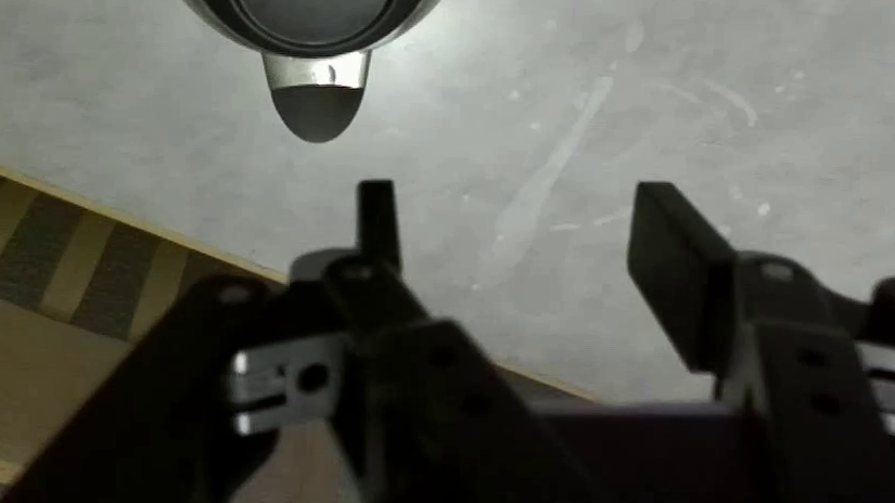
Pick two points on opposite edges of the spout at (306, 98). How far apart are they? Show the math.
Actual size ≈ 3.4 cm
Opposite edges: (272, 99), (361, 97)
Size in the image = √((361 - 272)² + (99 - 97)²) = 89 px
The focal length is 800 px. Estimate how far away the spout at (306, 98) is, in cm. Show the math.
Depth = focal length · actual size / size in the image = 800 · 3.4 / 89 = 30.6 cm
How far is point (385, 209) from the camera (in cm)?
15.0
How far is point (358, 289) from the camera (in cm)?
12.0
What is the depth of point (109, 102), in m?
0.53
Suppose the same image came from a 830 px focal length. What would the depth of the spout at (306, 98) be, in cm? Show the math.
Depth = focal length · actual size / size in the image = 830 · 3.4 / 89 = 31.7 cm
